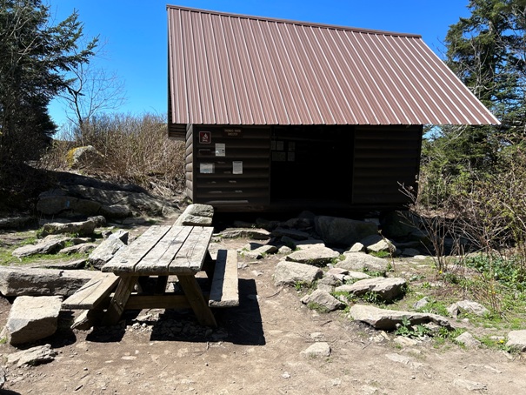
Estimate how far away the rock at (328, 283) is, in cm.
479.7
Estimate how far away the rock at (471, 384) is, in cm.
275.4
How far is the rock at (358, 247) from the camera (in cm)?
697.9
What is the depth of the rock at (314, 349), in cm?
328.7
